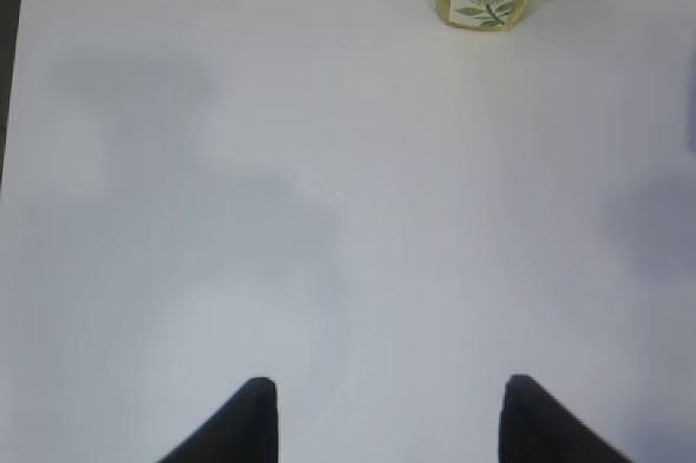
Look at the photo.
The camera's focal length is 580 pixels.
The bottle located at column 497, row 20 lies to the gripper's right.
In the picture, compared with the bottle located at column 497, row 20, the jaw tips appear lower.
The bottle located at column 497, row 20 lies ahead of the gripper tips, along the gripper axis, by 312 mm.
